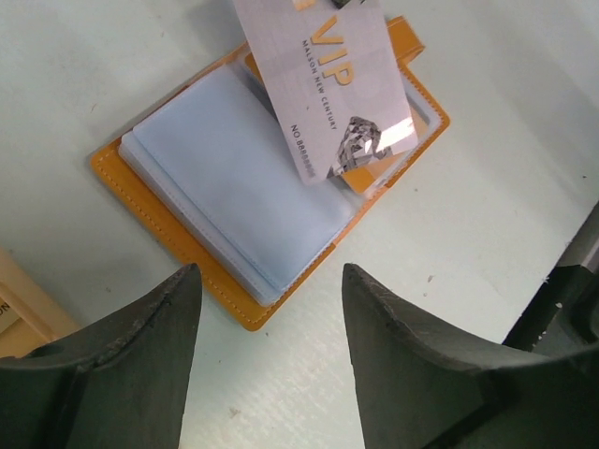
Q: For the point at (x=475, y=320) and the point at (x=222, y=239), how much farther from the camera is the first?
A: Approximately 5.0 centimeters.
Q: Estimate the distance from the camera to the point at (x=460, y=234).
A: Approximately 22.6 centimeters.
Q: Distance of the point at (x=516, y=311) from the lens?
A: Approximately 23.0 centimeters.
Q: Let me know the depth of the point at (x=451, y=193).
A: Approximately 22.8 centimeters.
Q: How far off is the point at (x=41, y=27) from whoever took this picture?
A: Approximately 17.1 centimeters.
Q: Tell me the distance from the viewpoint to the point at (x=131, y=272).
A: Approximately 16.9 centimeters.
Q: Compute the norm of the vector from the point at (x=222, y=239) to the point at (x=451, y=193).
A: Approximately 13.2 centimeters.
